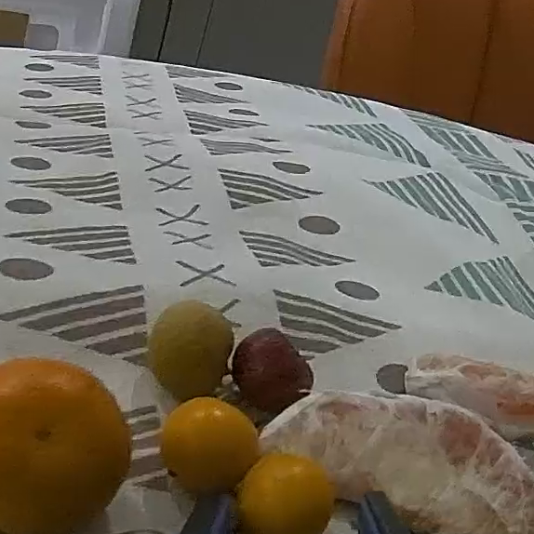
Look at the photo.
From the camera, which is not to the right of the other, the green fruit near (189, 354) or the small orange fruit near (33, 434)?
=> The small orange fruit
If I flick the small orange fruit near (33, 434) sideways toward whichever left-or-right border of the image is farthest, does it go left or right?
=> Right
